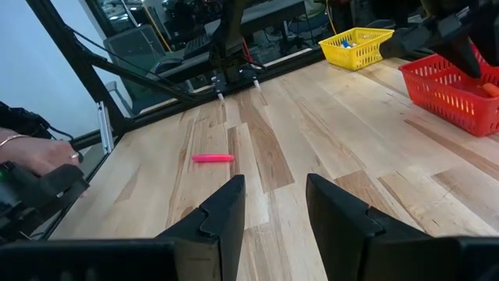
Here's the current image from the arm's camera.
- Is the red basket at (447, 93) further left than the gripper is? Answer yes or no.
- No
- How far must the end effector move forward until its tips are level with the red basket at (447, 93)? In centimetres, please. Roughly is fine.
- 21 centimetres
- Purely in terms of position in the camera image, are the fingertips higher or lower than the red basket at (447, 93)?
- Lower
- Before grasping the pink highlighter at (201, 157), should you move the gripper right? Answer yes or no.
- No
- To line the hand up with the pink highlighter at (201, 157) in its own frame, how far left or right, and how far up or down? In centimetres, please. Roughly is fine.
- Left 10 centimetres; down 13 centimetres
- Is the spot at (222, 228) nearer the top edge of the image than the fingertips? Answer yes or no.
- No
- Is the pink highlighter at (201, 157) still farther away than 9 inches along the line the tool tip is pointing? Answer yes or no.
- Yes
